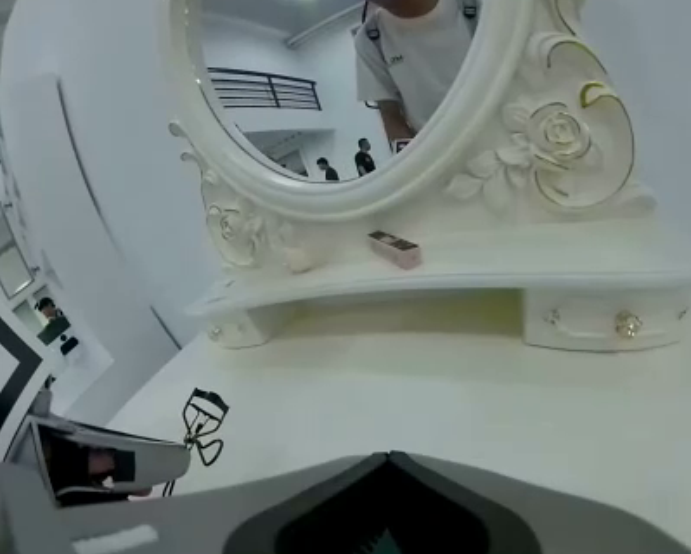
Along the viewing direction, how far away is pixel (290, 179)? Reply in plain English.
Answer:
I'd say 40.8 cm.
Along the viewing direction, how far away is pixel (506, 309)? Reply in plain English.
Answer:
I'd say 27.8 cm.
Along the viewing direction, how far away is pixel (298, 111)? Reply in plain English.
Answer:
I'd say 431.5 cm.
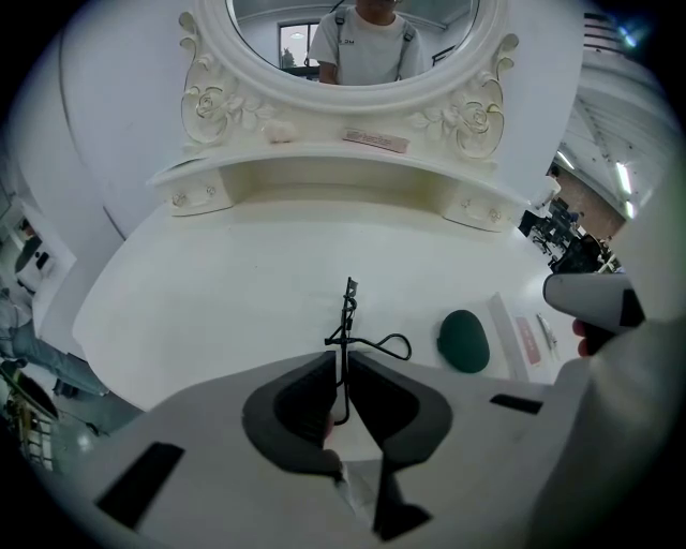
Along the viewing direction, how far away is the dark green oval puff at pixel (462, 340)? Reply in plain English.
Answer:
I'd say 11.0 cm.
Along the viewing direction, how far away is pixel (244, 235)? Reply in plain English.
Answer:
I'd say 19.7 cm.
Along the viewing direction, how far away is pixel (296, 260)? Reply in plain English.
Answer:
I'd say 17.3 cm.
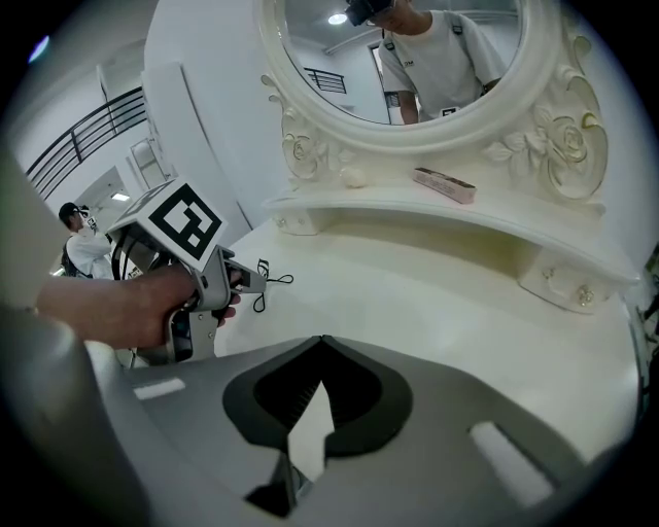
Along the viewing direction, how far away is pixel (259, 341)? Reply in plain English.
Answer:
I'd say 18.6 cm.
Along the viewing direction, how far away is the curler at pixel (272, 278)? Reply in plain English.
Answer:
I'd say 28.5 cm.
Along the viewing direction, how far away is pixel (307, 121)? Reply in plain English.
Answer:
I'd say 28.1 cm.
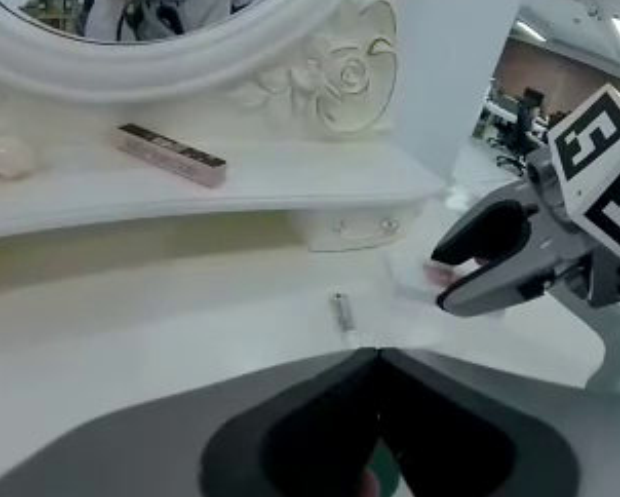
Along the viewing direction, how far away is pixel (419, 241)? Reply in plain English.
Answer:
I'd say 42.8 cm.
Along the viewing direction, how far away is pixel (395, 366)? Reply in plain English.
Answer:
I'd say 9.5 cm.
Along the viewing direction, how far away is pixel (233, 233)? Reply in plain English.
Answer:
I'd say 37.3 cm.
